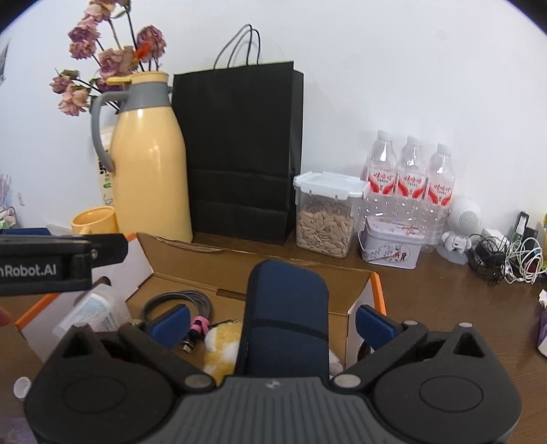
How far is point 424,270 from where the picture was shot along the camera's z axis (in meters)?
0.410

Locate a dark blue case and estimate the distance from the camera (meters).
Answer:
(287,318), 0.184 meters

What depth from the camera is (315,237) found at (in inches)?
17.26

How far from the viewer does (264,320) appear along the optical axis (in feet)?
0.588

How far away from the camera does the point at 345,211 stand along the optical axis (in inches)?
15.61

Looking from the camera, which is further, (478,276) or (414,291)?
(478,276)

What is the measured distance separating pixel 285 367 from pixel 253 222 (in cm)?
34.4

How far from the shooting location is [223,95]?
39.2 cm

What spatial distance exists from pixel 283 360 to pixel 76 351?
0.129 metres

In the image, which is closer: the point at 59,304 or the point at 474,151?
the point at 59,304

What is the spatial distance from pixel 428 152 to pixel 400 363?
1.651ft

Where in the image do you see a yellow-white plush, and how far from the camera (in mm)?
[221, 345], 191 mm

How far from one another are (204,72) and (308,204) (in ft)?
1.046

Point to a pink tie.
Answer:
(199, 325)

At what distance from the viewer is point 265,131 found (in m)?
0.395

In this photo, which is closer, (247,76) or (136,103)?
(136,103)

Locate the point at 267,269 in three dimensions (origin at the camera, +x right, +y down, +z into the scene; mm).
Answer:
(-6, 20, 218)

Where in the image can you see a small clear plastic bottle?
[89, 311]

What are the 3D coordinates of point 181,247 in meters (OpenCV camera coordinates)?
(-0.122, 0.001, 0.320)

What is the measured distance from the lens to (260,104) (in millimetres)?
377

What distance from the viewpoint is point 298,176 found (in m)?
0.433
